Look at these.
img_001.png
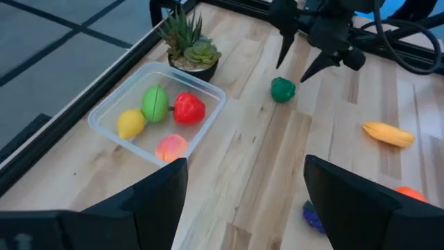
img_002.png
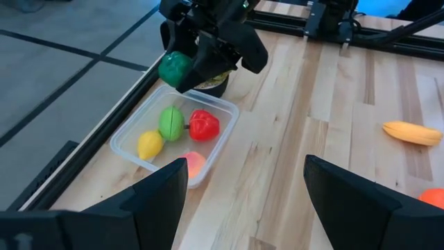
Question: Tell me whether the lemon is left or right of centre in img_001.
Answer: left

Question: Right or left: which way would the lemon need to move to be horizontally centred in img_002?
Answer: right

